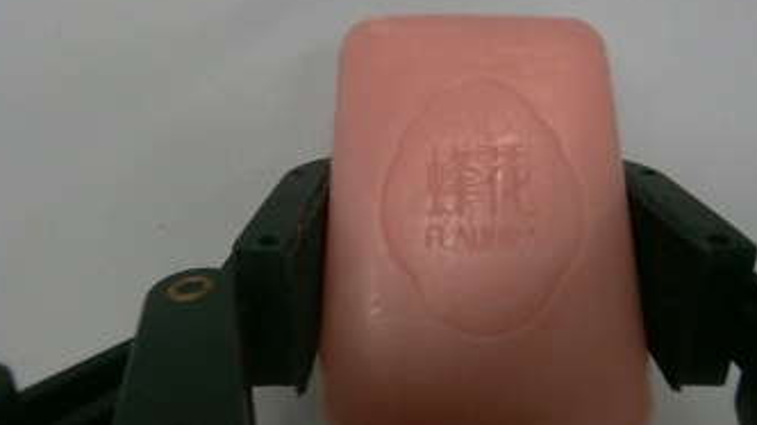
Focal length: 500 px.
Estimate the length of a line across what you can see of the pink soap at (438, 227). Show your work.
Real span ~ 4.5 cm
Edges: (330, 227), (628, 227)
Apparent span = 628 - 330 = 298 px
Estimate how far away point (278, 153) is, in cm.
11.5
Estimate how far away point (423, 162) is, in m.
0.073
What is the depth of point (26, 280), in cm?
10.5
